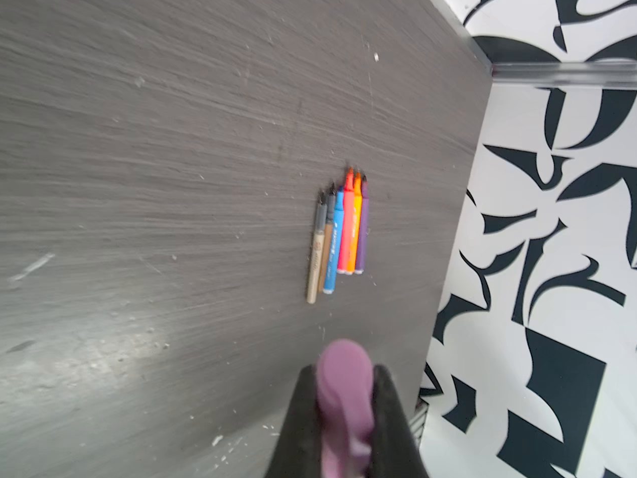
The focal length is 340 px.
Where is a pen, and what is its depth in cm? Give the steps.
Pixel: (320, 207)
Edge pixels: (311, 303), (323, 192)
Size in pixels = √((323 - 311)² + (303 - 192)²) = 112 px
Physical size ≈ 12.3 cm
Distance = focal length × physical size / size in pixels = 340 × 12.3 / 112 = 37.3 cm
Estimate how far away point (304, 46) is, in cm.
32.1
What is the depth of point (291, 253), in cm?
36.5
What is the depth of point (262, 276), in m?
0.340
